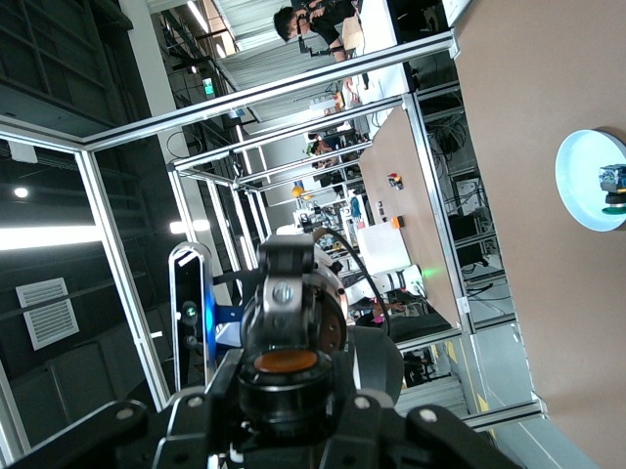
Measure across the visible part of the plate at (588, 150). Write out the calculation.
Actual size ≈ 17.9 cm
Edge pixels: (590, 130), (590, 229)
Size in the image = 229 - 130 = 99 px
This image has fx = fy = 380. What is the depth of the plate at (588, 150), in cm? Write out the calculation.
Distance = focal length * actual size / size in the image = 380 * 17.9 / 99 = 68.7 cm
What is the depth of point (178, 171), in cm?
186.9
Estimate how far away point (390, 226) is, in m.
2.765
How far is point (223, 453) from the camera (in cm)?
12.5
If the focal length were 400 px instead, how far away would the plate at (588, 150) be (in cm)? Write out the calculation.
Distance = focal length * actual size / size in the image = 400 * 17.9 / 99 = 72.3 cm
